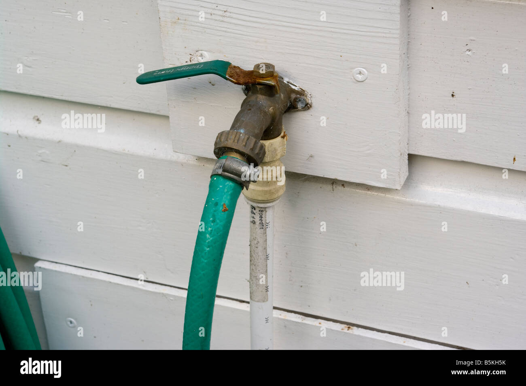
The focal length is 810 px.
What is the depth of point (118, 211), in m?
0.66
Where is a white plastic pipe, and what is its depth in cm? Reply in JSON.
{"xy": [261, 275], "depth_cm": 57.3}
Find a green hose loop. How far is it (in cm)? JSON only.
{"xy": [208, 261], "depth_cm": 49.3}
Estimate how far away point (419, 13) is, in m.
0.51
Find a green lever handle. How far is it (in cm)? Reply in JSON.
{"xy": [215, 69], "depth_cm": 51.8}
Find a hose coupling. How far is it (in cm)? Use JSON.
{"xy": [236, 170], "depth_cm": 48.8}
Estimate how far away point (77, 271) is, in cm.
71.1
